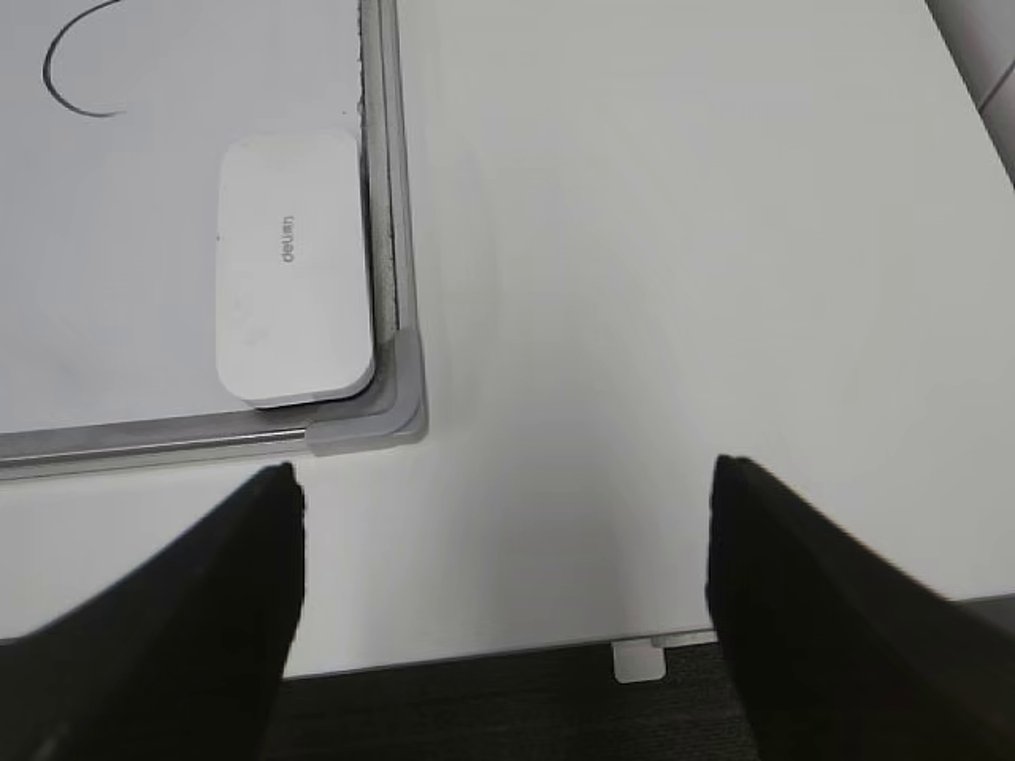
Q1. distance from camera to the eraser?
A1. Approx. 12.7 inches

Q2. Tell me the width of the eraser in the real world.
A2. Approx. 2.4 inches

